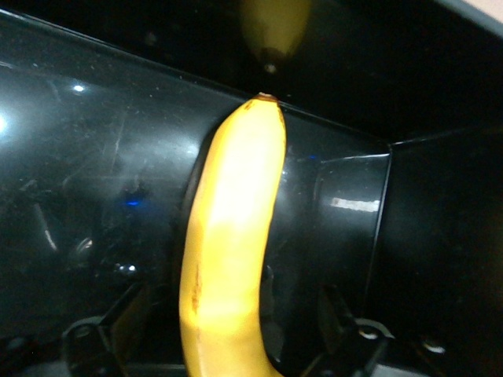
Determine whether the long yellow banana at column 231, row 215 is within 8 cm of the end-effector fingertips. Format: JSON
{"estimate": true}

